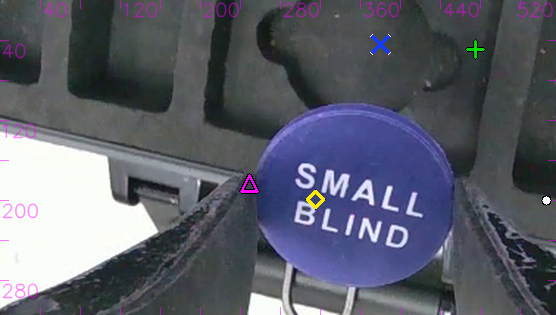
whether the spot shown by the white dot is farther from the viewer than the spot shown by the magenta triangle yes
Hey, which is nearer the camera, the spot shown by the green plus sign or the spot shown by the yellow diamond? the spot shown by the yellow diamond
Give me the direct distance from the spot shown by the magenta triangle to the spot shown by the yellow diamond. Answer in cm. 2 cm
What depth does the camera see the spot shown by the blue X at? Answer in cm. 21 cm
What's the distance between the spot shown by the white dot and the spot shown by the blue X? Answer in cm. 7 cm
